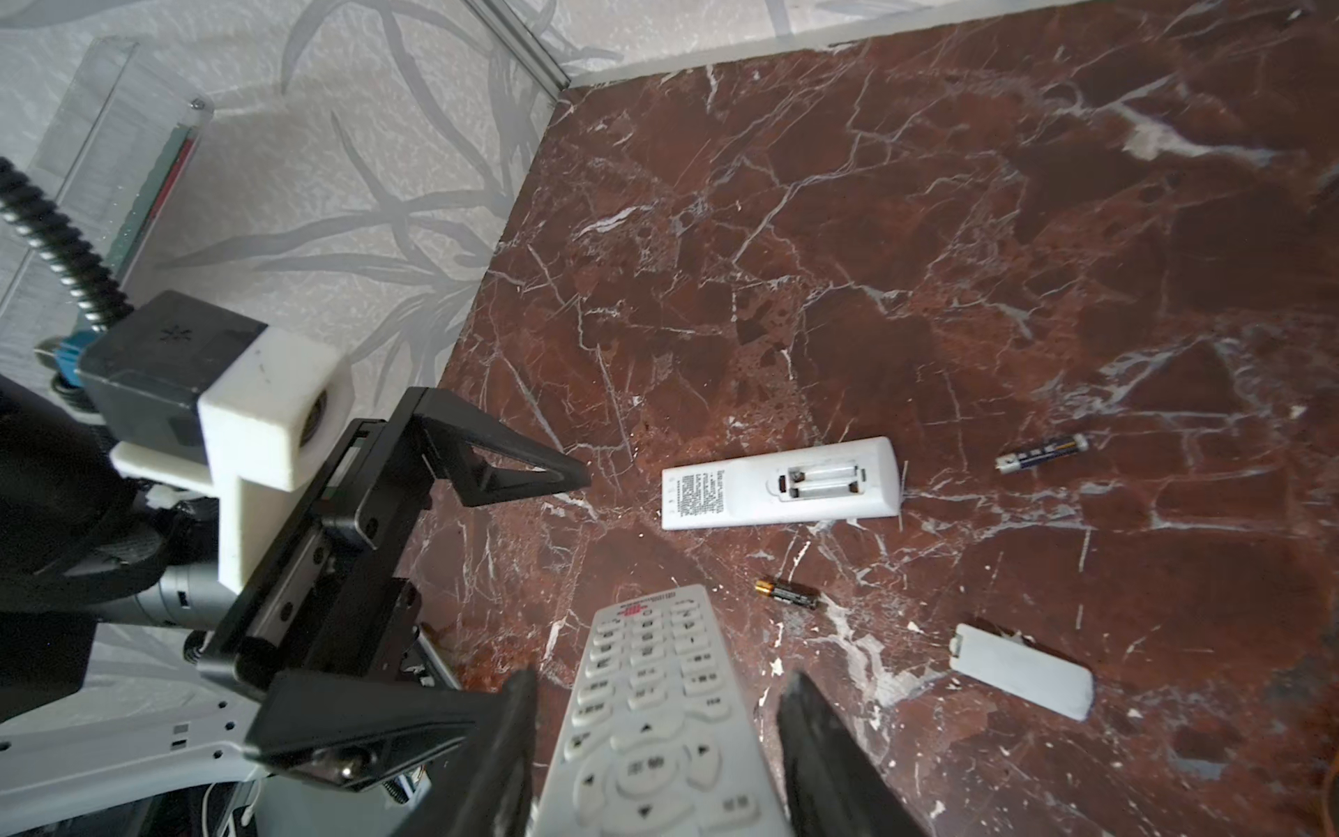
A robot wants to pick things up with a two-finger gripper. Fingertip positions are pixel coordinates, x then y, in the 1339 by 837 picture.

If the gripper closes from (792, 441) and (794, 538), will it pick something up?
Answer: Yes

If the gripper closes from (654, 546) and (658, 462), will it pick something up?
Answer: No

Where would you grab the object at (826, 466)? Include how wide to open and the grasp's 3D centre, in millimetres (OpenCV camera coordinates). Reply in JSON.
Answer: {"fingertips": [[766, 444], [773, 541]], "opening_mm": 71, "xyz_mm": [91, 50, 365]}

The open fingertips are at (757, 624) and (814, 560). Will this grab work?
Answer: Yes

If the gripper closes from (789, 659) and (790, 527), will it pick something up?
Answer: No

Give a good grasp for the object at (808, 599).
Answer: [[783, 619], [794, 571]]

